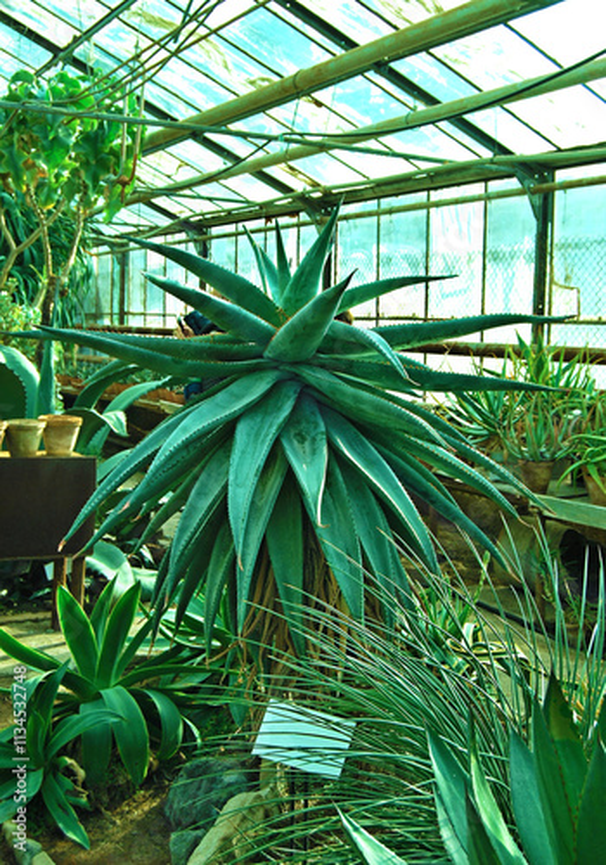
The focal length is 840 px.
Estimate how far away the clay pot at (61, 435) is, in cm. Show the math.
Edges: (61, 414), (61, 456)
True size ≈ 17.4 cm
Apparent size = 456 - 414 = 42 px
Depth = focal length * true size / apparent size = 840 * 17.4 / 42 = 348.0 cm
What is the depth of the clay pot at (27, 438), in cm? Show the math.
Edges: (5, 437), (42, 437)
True size ≈ 14.7 cm
Apparent size = 42 - 5 = 37 px
Depth = focal length * true size / apparent size = 840 * 14.7 / 37 = 333.7 cm
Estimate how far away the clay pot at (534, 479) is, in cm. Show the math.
Edges: (518, 464), (554, 464)
True size ≈ 17.7 cm
Apparent size = 554 - 518 = 36 px
Depth = focal length * true size / apparent size = 840 * 17.7 / 36 = 413.0 cm
